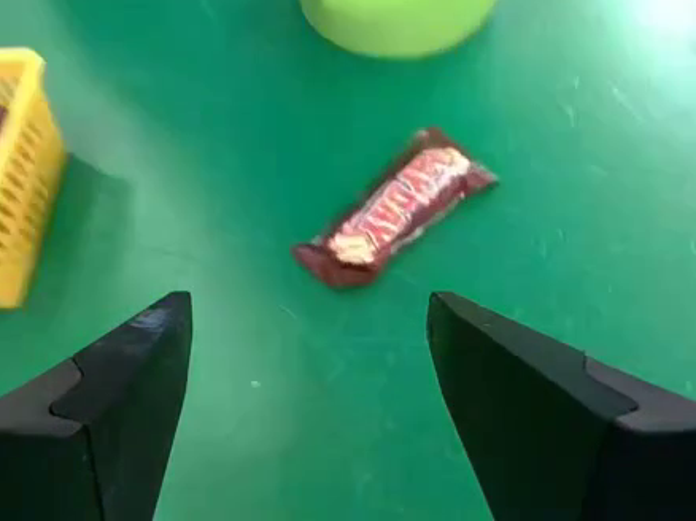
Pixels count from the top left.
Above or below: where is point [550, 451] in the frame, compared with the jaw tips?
below
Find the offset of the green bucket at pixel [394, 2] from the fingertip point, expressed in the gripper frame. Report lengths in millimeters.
right by 47mm, up by 74mm and forward by 174mm
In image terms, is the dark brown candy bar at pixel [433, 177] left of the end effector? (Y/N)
N
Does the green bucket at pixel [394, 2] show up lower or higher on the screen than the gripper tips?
higher
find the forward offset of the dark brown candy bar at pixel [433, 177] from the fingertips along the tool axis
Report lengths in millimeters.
133mm
